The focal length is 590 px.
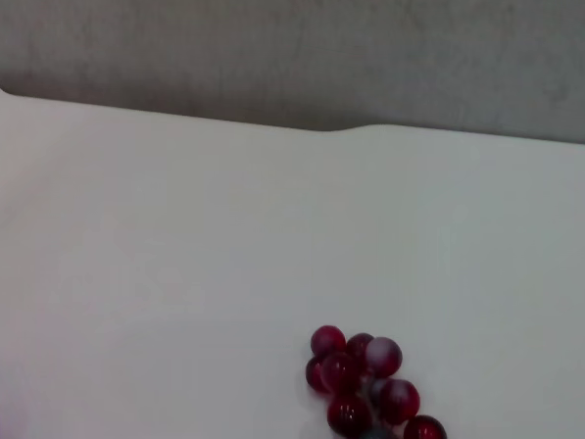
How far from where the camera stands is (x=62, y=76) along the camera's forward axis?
0.590 m

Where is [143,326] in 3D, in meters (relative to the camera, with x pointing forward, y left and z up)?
(0.331, 0.082, -0.059)

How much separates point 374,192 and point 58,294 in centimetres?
21.8

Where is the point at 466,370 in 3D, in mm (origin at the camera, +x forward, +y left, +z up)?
(300, -88, -76)

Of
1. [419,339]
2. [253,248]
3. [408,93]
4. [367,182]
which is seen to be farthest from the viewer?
[408,93]

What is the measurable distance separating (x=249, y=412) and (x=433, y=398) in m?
0.089

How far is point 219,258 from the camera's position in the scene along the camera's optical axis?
0.374 metres

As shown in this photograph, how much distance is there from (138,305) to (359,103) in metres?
0.267

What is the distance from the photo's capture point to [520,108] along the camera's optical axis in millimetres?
475

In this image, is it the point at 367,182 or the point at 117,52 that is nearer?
the point at 367,182

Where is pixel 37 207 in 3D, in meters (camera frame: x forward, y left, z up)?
(0.427, 0.181, 0.009)

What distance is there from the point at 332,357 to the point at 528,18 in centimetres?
30.6

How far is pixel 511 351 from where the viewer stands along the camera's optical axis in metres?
0.309

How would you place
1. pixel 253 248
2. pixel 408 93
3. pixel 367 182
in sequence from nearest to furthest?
pixel 253 248
pixel 367 182
pixel 408 93

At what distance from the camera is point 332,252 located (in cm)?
37.4

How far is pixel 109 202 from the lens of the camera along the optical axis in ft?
1.402

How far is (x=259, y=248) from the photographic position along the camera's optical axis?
37.9cm

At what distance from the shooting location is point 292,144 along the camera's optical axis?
0.479 metres

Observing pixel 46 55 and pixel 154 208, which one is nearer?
pixel 154 208

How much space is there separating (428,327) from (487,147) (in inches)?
7.80

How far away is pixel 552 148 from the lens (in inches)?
18.16

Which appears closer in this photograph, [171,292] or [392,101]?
[171,292]

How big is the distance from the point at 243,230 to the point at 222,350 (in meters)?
0.100
